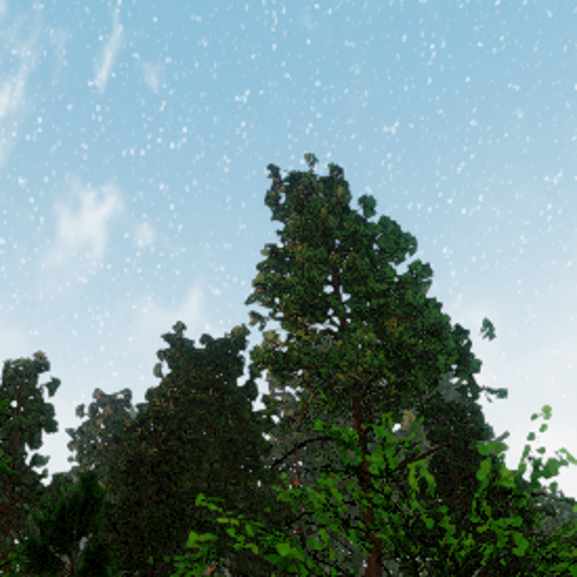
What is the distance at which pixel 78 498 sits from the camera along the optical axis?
71.5 feet

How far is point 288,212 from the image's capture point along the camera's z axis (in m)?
66.6

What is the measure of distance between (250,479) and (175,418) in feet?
42.2

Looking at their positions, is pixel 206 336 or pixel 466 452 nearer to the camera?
pixel 466 452

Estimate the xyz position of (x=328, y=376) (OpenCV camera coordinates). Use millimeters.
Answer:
(2640, 6770, 53807)

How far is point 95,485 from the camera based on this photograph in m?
22.7

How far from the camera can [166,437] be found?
158ft

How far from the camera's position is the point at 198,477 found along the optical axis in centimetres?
5736

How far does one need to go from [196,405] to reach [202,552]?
3958cm

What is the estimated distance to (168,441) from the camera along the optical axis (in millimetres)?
46431

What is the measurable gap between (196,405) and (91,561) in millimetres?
34239

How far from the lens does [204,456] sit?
52350 mm

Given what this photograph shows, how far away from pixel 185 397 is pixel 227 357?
5804 mm

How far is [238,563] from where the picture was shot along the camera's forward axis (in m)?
57.1

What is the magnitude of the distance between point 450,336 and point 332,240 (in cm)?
1615

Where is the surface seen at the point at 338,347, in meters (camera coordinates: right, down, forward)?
(3.34, 4.35, 52.05)

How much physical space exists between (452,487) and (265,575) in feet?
54.5

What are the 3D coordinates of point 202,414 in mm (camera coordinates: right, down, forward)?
(-7153, 10002, 53619)

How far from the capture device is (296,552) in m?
15.4
